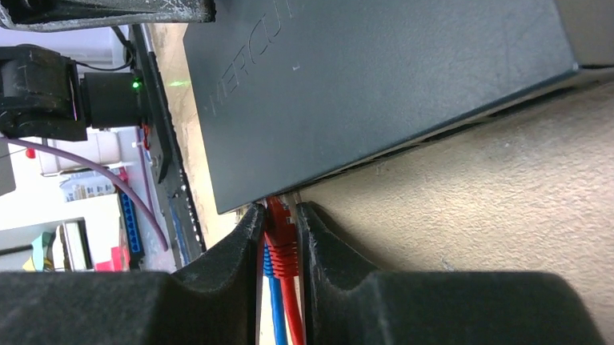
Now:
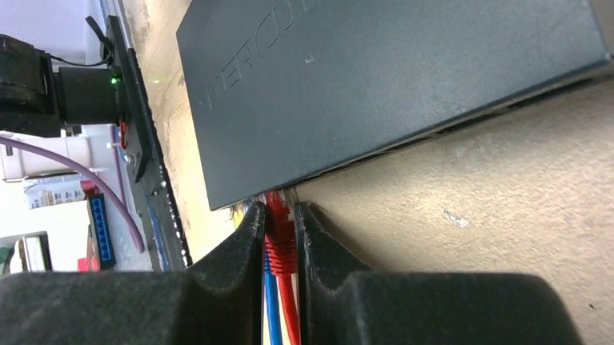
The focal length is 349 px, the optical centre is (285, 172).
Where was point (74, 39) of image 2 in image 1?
[101, 38]
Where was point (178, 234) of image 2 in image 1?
[197, 237]
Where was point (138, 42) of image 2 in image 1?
[158, 46]
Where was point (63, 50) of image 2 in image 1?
[91, 48]
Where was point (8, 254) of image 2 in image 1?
[50, 239]
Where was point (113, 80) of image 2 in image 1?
[135, 84]
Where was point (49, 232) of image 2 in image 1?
[86, 218]
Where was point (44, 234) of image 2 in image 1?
[82, 220]
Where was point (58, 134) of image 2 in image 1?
[84, 138]
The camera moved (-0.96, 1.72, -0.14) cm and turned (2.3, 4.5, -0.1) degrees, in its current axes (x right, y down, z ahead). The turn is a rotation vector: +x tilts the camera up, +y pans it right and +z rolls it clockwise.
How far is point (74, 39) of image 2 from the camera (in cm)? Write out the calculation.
Same point in image 1: (101, 38)
Lens distortion: small
Corrected for the turn = (101, 38) rotated by (-2.3, -4.5, 0.1) degrees = (68, 48)
Disparity in y = 48 - 39 = 9 px, too small to triangulate
Depth ≈ 63.7 cm
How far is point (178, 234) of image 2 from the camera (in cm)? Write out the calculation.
Same point in image 1: (197, 237)
Lens distortion: small
Corrected for the turn = (197, 237) rotated by (-2.3, -4.5, 0.1) degrees = (166, 253)
Disparity in y = 253 - 234 = 19 px
Pixels from centre = 253 - 172 = 81 px
Depth = (focal length * move down - pixels from centre * move ahead) / disparity = (349 * 1.72 - 81 * (-0.14)) / 19 = (600.28 - (-11.34)) / 19 = 611.62 / 19 = 32.2 cm
